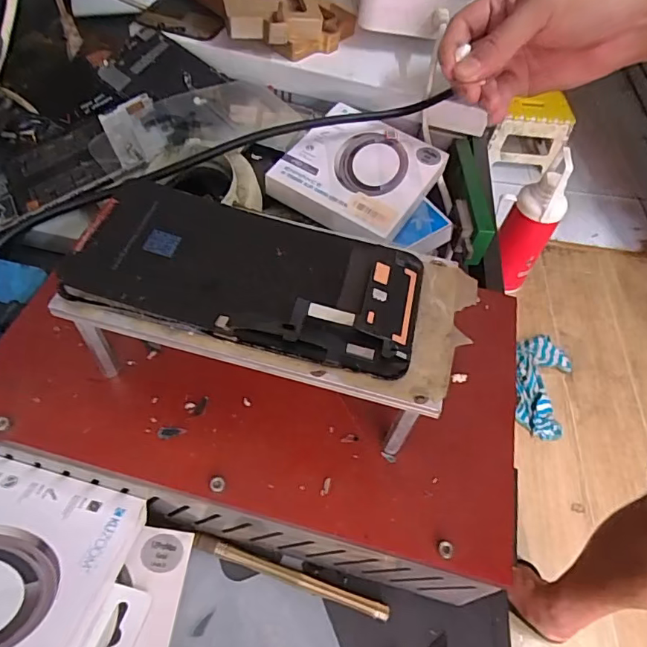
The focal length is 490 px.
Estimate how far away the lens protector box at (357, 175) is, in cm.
38.7
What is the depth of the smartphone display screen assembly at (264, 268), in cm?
21.0
